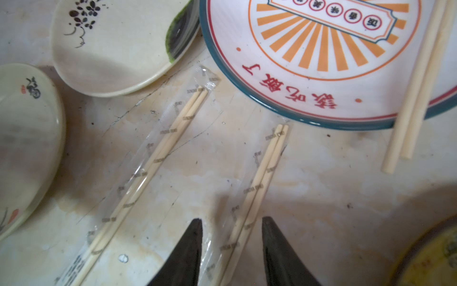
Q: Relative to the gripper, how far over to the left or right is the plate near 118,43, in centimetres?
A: 11.3 to the left
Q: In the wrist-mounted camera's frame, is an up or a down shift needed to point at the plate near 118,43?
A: up
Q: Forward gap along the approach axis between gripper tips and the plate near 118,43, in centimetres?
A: 11.9
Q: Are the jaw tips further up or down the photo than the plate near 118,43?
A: down
